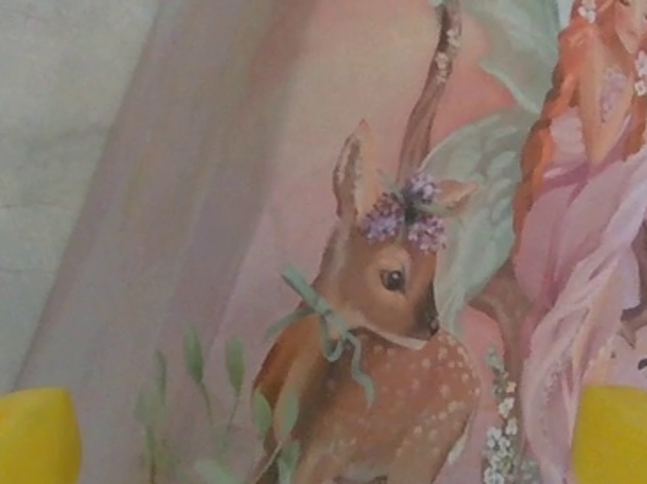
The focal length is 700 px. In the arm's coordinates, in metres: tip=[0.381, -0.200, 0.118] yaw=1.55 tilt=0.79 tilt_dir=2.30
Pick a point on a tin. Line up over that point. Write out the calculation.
Tin: at (296, 143)
Going straight down, the gripper lands at: (283, 405)
Error right in the image ≈ 0.002 m
Error up in the image ≈ 0.038 m
Image right, in the arm's axes = (cos(yaw), sin(yaw)) = (cos(1.55), sin(1.55)) = (0.021, 1.000)
Image up, in the arm's axes = (-sin(yaw), cos(yaw)) = (-1.000, 0.021)
Move = error right × image right + error up × image up = 0.002 × (0.021, 1.000) + 0.038 × (-1.000, 0.021) = (-0.038, 0.003) m
Target = tip + move = (0.381, -0.200) + (-0.038, 0.003) = (0.343, -0.197) m
Distance to move = √((-0.038)² + 0.003²) = 0.038 m
Lined up to begin with (within 0.02 m)? 0.038 ≥ 0.02, so no
